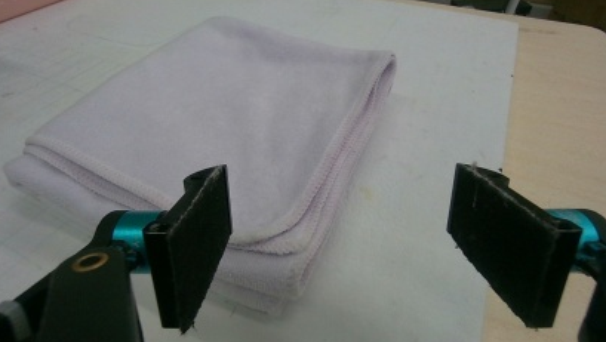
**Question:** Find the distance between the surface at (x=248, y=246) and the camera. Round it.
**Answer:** About 14 centimeters from the camera.

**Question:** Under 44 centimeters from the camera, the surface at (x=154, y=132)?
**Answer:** yes

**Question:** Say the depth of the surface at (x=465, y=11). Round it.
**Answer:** Maybe 38 centimeters.

